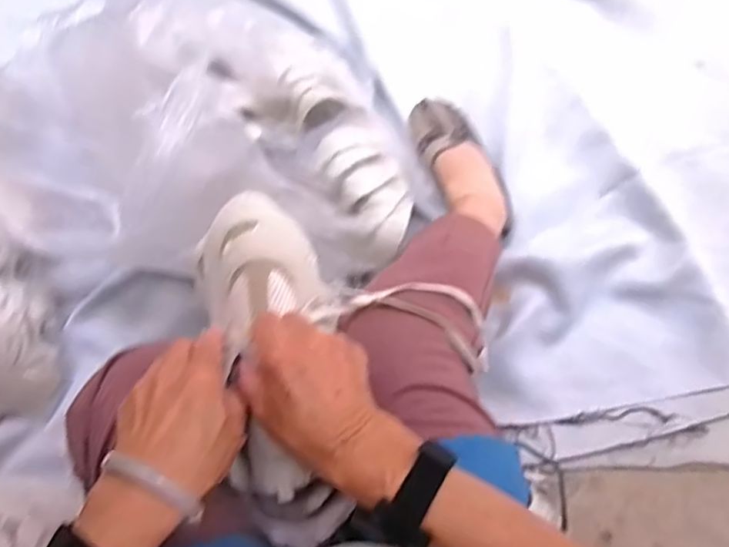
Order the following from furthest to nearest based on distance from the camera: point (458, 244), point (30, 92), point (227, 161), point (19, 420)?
point (19, 420) > point (30, 92) > point (227, 161) > point (458, 244)

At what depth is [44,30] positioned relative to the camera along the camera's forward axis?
813 mm

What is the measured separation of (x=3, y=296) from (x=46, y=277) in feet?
0.225

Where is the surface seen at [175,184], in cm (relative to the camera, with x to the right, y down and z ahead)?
(-20.5, -9.8, 67.0)

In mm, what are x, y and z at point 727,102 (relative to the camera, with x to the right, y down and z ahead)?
(571, -268, 924)

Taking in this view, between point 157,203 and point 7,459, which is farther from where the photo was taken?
point 7,459

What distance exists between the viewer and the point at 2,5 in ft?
3.517

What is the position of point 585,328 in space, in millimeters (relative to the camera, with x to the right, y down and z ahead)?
(305, 74, 833)

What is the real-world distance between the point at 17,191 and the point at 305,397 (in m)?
0.640

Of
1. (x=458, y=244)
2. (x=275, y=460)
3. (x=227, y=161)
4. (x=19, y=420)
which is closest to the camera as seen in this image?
(x=275, y=460)

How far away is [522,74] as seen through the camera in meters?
0.889

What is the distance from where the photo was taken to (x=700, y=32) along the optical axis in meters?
0.967

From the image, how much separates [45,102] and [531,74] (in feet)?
2.179

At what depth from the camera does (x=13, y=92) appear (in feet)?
2.511

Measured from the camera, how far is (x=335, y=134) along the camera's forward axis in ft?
2.475

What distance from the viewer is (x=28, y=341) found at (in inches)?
31.67

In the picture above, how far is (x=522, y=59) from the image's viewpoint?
35.16 inches

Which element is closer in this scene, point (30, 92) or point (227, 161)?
point (227, 161)

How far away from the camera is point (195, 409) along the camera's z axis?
0.388 meters

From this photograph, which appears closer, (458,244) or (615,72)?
(458,244)

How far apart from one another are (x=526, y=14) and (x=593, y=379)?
22.02 inches

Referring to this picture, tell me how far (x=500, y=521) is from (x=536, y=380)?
0.509 metres

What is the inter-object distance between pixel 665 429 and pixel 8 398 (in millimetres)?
858
